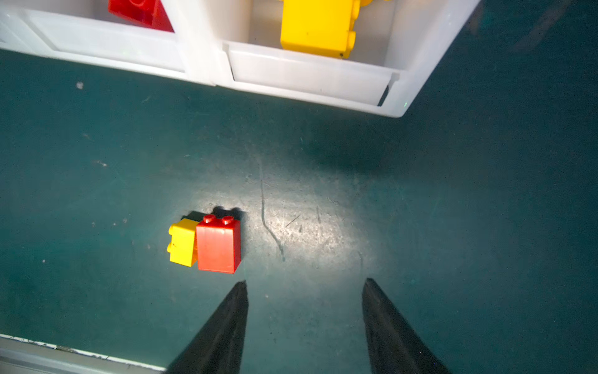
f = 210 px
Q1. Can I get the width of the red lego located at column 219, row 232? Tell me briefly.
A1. The red lego located at column 219, row 232: about 3.5 cm.

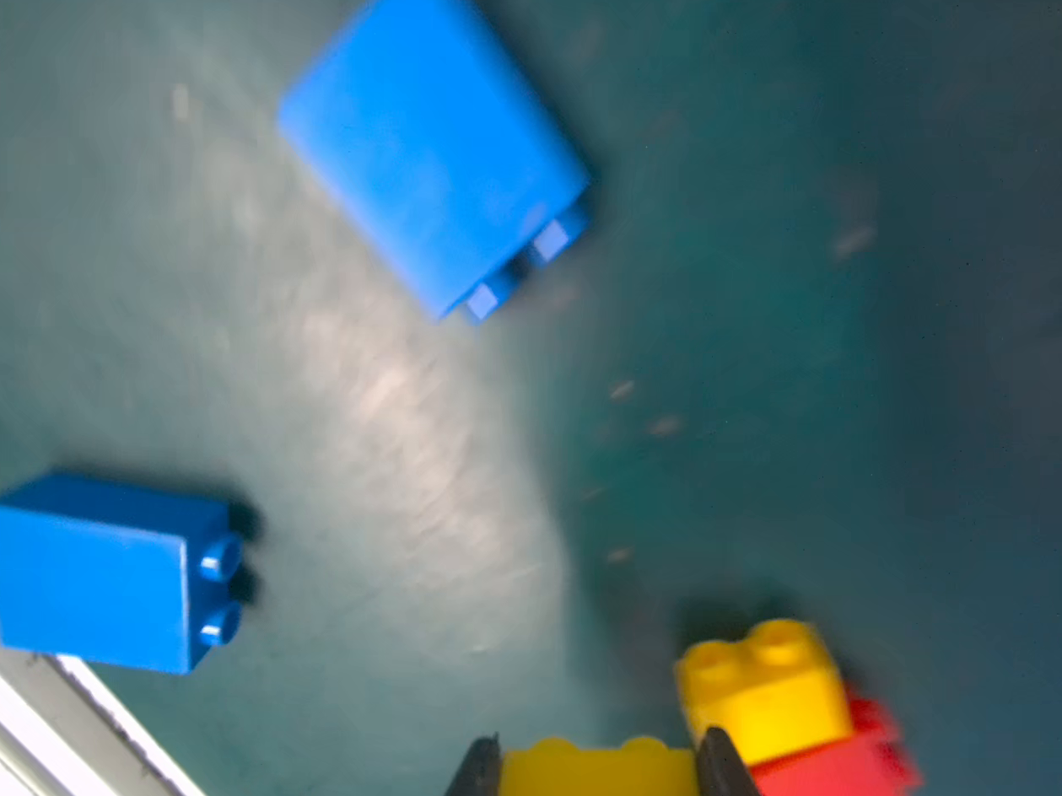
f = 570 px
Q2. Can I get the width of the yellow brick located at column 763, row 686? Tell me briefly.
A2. The yellow brick located at column 763, row 686: about 3.5 cm.

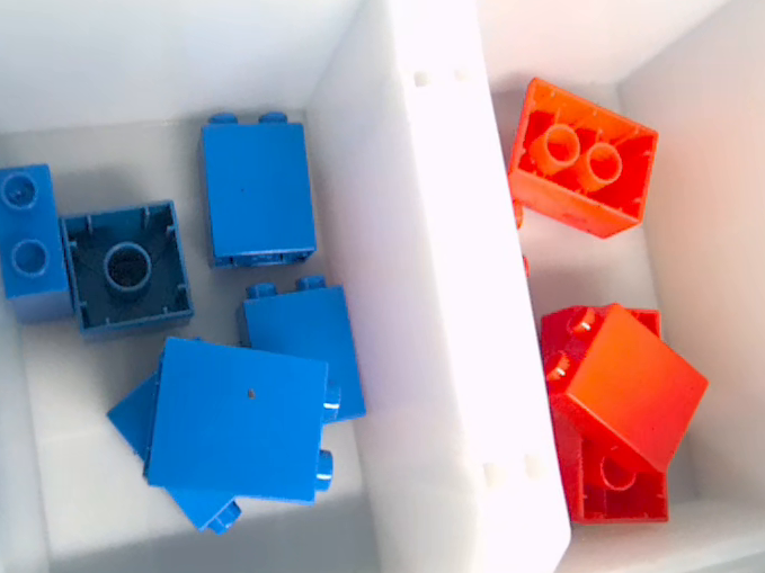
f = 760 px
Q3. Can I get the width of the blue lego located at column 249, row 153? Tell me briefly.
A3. The blue lego located at column 249, row 153: about 3.1 cm.

